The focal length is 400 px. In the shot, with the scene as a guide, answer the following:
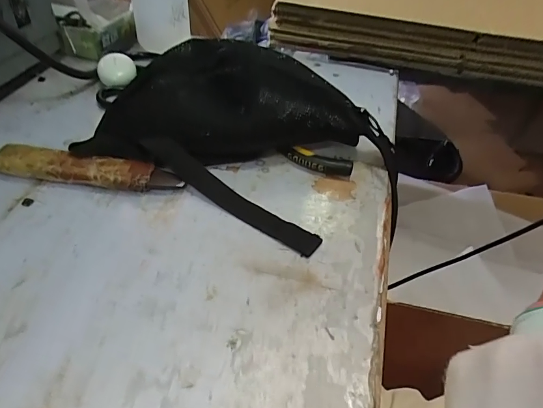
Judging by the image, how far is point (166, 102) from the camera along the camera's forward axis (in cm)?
45.5

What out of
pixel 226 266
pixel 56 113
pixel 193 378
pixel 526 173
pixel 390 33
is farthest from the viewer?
pixel 526 173

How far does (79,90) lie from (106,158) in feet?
0.626

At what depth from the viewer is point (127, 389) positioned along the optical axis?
255 mm

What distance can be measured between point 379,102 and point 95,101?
372 mm

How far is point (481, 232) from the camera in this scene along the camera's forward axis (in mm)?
875

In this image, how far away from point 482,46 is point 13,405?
0.654m

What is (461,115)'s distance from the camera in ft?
3.915

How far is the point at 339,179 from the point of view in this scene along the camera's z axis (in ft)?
1.360

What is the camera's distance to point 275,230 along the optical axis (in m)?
0.359

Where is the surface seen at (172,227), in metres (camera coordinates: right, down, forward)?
(-0.089, 0.021, 0.354)

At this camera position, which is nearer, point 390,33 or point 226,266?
point 226,266

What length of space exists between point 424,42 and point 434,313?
40.1cm

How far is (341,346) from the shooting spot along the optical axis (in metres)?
0.284

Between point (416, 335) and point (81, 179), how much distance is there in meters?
0.544

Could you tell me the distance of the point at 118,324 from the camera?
0.282 meters

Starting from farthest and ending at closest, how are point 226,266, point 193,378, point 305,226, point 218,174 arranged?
point 218,174, point 305,226, point 226,266, point 193,378

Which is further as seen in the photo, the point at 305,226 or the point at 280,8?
the point at 280,8

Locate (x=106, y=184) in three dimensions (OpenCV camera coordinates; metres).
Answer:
(-0.156, -0.019, 0.375)

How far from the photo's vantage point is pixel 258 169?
418mm

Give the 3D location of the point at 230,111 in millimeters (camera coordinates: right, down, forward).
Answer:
(-42, -96, 410)

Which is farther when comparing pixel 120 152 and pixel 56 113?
pixel 56 113

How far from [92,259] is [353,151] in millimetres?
287
